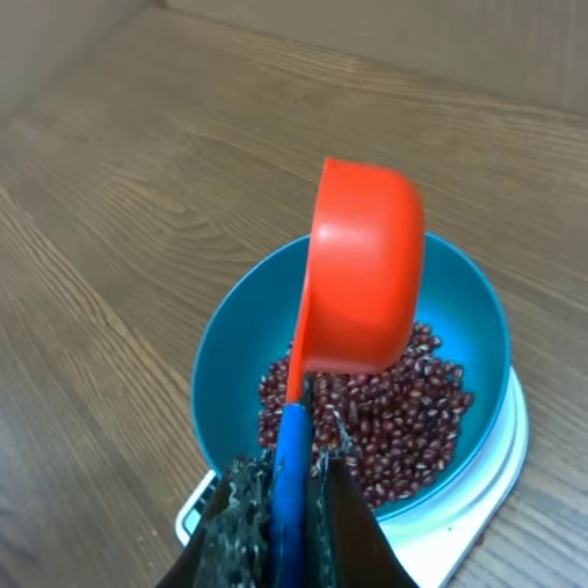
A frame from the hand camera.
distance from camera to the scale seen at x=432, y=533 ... 28cm
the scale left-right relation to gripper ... right
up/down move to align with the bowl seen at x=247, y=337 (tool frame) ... down: 9cm
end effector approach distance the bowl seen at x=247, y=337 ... 22cm
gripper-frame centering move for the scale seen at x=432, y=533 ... right: 7cm; down: 16cm
